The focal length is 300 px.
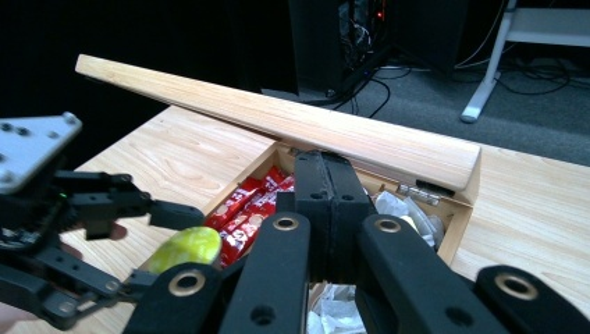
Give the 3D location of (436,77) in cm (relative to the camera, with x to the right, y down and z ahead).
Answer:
(86.0, -54.7, 181.1)

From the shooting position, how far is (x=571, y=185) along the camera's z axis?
0.351 meters

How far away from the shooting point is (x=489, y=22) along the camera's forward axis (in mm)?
1701

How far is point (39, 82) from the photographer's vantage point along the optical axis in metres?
0.875

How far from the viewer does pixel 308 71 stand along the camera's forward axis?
72.12 inches

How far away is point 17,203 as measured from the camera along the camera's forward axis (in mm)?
163

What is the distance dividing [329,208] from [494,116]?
5.633 feet

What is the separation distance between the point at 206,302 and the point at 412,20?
1.971 metres

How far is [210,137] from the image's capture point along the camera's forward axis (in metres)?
0.549

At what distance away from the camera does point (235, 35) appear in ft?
4.842

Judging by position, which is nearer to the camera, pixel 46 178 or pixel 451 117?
pixel 46 178

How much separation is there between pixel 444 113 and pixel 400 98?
0.871 feet

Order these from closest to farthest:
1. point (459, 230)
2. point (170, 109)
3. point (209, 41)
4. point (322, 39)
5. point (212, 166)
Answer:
point (459, 230) → point (212, 166) → point (170, 109) → point (209, 41) → point (322, 39)

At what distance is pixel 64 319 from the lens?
0.516 ft

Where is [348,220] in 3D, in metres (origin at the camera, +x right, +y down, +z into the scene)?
(0.015, 0.014, 0.080)

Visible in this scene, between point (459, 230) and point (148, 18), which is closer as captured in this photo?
point (459, 230)

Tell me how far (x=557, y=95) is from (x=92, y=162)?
1.970m

